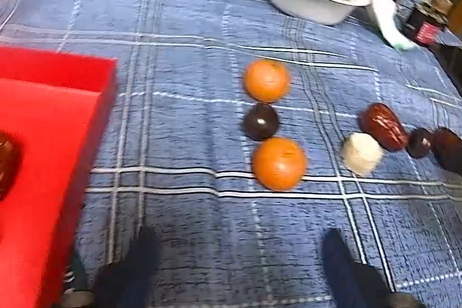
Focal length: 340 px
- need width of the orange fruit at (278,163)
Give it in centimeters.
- Best guess: 3.3cm.
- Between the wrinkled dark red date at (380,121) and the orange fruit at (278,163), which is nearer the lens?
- The orange fruit is nearer the lens.
